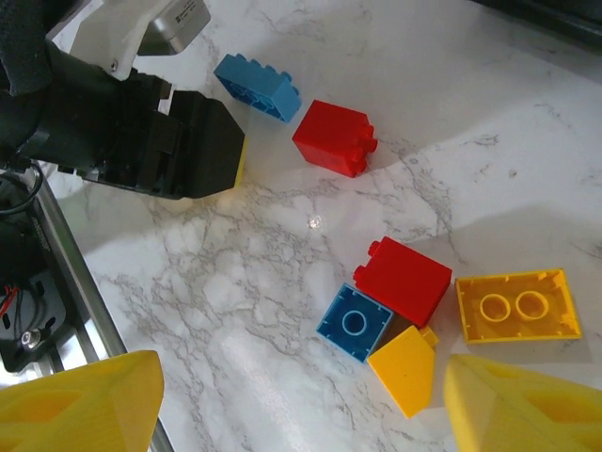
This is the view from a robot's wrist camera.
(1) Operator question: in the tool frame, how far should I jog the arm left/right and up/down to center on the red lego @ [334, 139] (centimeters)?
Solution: Right 1.8 cm, then up 2.7 cm
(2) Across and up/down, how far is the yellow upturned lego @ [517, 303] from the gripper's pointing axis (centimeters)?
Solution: Right 10.2 cm, then down 3.3 cm
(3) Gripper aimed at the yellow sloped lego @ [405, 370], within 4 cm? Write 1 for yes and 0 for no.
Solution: 0
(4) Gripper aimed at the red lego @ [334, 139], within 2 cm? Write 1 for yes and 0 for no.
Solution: 0
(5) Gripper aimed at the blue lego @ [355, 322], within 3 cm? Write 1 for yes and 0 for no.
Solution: 0
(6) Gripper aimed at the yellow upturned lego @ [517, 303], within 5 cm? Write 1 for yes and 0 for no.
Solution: 0
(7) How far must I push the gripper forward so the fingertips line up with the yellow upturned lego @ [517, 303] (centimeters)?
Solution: About 7.5 cm
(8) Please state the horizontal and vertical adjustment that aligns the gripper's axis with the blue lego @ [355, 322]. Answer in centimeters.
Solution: Right 2.8 cm, then down 5.8 cm
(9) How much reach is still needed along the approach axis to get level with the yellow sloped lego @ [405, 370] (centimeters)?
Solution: About 6.0 cm
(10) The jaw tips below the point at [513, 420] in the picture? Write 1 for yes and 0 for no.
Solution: 0
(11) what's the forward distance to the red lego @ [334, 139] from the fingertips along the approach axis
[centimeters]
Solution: About 15.9 cm
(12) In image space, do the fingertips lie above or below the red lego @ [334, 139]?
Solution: Below
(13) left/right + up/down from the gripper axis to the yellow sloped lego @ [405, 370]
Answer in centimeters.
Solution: Right 4.8 cm, then down 6.1 cm
